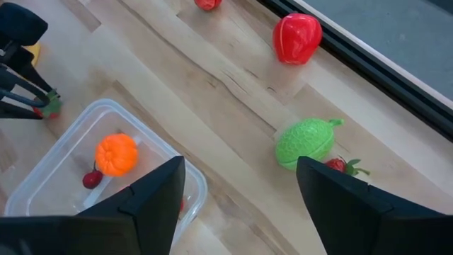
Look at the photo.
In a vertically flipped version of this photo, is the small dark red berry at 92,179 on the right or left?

Left

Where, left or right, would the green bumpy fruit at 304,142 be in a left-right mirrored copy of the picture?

Left

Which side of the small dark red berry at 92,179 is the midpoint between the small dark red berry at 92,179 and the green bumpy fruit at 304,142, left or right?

Right

